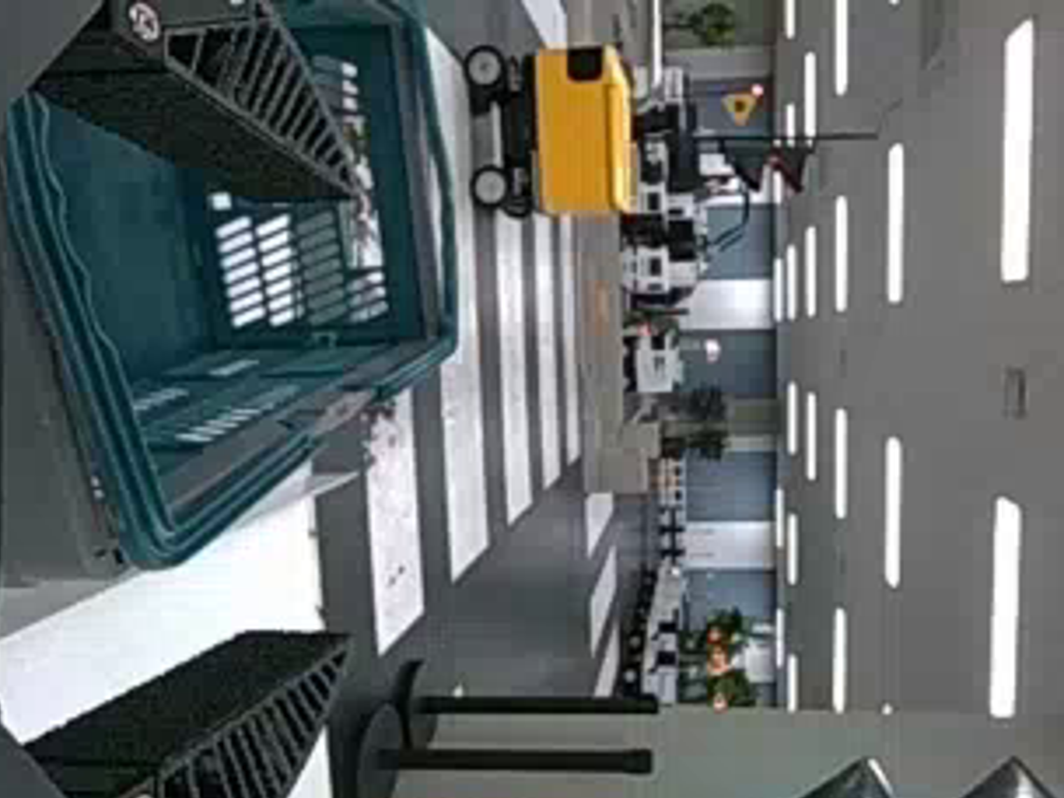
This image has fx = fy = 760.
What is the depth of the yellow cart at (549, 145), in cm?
331.3
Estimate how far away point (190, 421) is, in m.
0.32
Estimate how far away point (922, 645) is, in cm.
554.5
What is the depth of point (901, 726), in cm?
286.5
